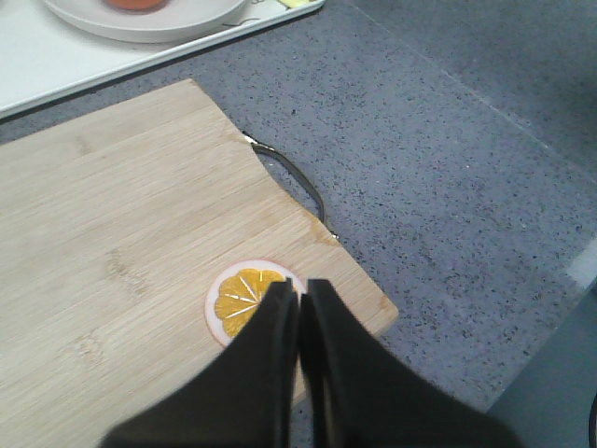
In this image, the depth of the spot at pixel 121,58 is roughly 385 millimeters.
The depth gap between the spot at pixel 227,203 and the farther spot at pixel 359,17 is 172 millimeters.
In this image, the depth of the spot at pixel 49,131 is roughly 315 millimeters.
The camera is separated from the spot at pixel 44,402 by 219 millimeters.
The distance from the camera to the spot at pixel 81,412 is 219 millimeters.
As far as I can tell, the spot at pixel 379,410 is 64 millimeters from the camera.
